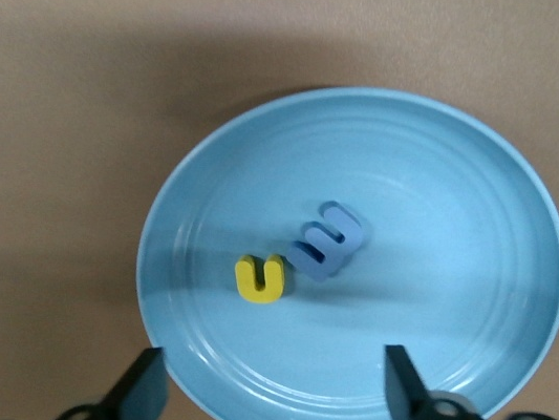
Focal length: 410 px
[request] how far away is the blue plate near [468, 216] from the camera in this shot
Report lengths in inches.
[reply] It's about 7.2 inches away.
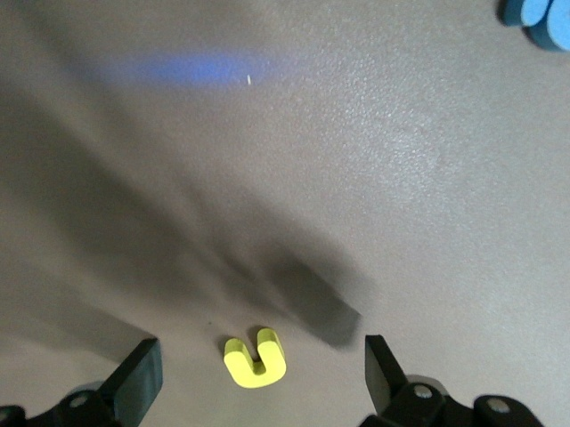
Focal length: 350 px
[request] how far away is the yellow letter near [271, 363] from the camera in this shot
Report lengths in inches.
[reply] It's about 5.6 inches away.
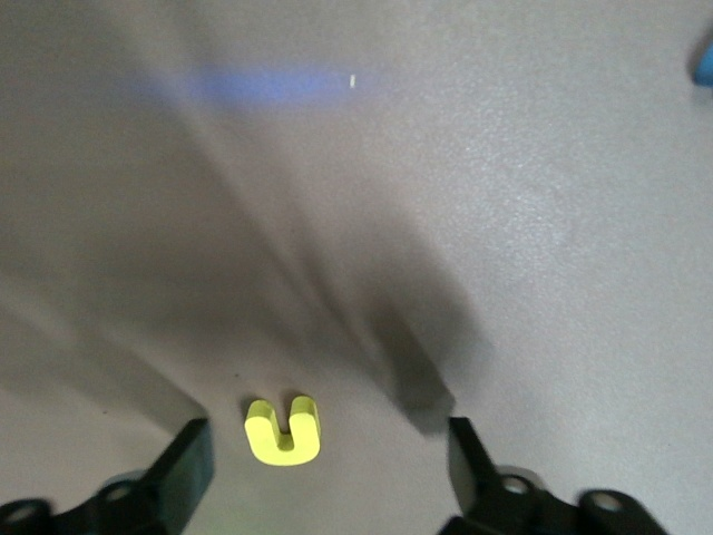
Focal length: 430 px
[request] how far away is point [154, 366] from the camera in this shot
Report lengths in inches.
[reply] It's about 5.3 inches away.
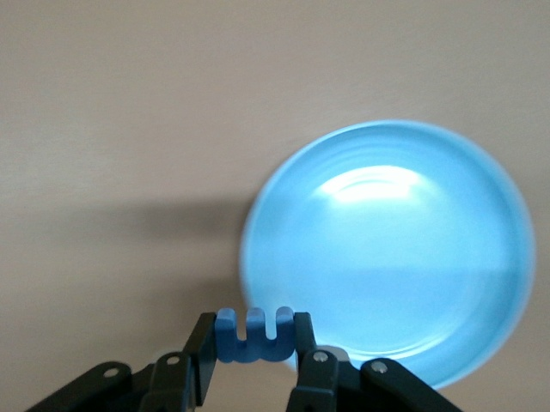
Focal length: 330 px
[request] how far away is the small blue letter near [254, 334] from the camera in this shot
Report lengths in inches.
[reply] It's about 5.6 inches away.
